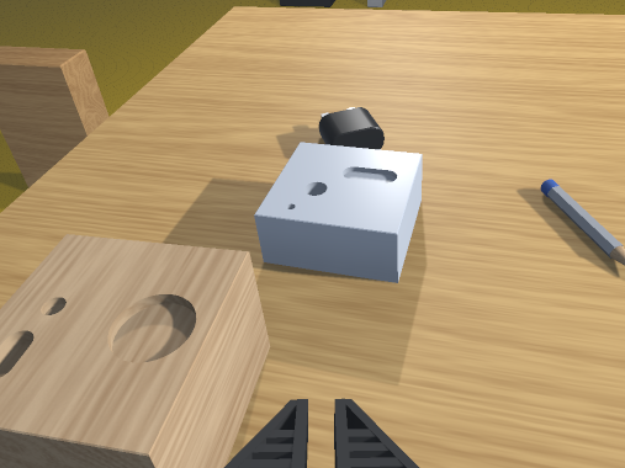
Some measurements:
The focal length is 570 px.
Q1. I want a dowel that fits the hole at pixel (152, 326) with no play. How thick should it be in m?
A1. 0.03 m

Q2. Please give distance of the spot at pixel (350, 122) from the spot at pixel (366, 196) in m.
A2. 0.11 m

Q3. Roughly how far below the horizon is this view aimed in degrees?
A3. 41°

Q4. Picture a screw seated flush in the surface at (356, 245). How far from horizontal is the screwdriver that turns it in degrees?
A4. 0°

